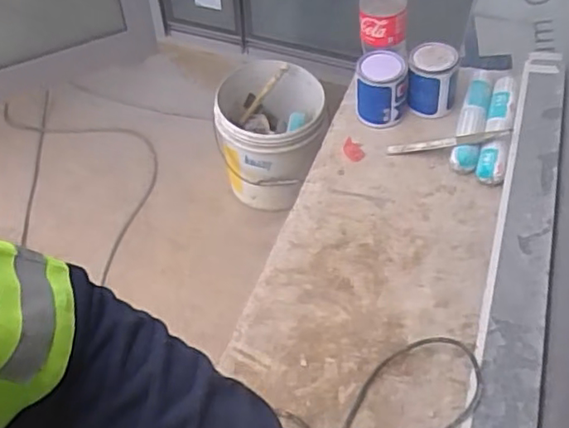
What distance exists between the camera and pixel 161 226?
1.886m

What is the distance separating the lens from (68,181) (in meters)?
2.049

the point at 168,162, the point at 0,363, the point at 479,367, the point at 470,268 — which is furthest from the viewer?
the point at 168,162

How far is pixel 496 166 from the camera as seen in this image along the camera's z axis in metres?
1.091

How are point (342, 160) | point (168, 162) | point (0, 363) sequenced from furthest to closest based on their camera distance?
point (168, 162), point (342, 160), point (0, 363)

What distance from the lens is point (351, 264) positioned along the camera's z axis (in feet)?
3.388

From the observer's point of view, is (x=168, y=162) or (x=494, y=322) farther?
(x=168, y=162)

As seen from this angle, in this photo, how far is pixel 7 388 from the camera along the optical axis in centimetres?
31.1

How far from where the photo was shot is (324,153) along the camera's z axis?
3.942ft

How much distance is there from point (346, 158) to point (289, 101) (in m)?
0.571

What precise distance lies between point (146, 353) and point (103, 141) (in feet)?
5.958

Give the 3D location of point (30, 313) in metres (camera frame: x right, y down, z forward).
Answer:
(-0.134, 0.051, 0.317)

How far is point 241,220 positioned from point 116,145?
1.894 ft

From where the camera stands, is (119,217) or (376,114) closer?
(376,114)

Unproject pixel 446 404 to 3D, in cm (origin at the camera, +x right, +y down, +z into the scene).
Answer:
(22.4, 25.8, 87.4)

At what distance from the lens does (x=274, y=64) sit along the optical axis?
1.663m

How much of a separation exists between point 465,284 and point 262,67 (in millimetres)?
941

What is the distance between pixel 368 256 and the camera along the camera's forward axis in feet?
3.403

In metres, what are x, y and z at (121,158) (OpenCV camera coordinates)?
(-0.570, -0.200, 2.037)

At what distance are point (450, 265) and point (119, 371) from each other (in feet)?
2.490

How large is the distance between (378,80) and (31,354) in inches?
37.88

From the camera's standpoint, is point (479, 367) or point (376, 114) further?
point (376, 114)

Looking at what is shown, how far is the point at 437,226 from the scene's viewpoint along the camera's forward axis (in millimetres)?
1063
